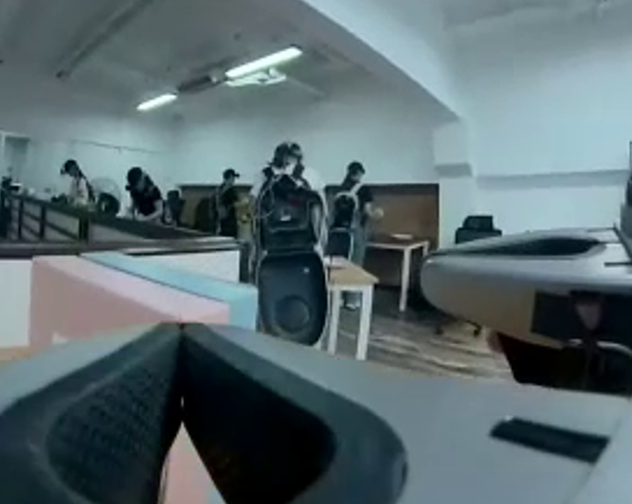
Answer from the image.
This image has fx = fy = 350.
The point at (319, 131) is how far from the point at (145, 114) (m)? Answer in JSON.
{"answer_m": 3.06}
The point at (247, 98) is how far from the point at (403, 154) (m)? Answer in JSON.
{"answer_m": 2.59}
The point at (282, 15) is how far from the point at (284, 314) (m)? Answer in JSON.
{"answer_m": 1.50}
For this image, determine the depth of the point at (319, 131). Use m. Answer in JSON.
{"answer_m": 5.01}
